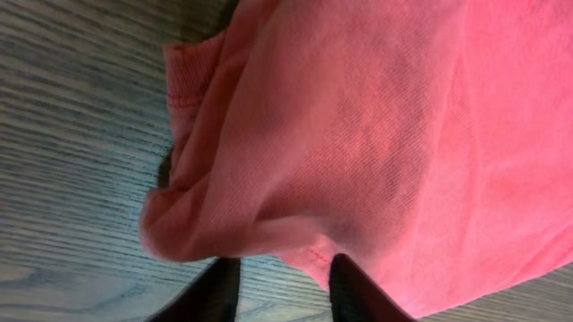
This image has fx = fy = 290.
what depth is the spot at (75,231) at
(Unit: inches) Tell me briefly.
Its depth is about 4.5 in.
The spot at (498,215) is how far from the camera (inches)? Tell me briefly.
Approximately 5.4 in.
In terms of distance to the camera, which is greater: the spot at (390,59) or the spot at (456,179)? Tell me briefly.
The spot at (456,179) is deeper.
From the camera's point of view, is the spot at (465,204) or the spot at (129,77) farther away? Tell me briefly.
I think the spot at (465,204).
The spot at (210,68) — depth (inches)? Tell me briefly.
It's roughly 3.7 in from the lens.
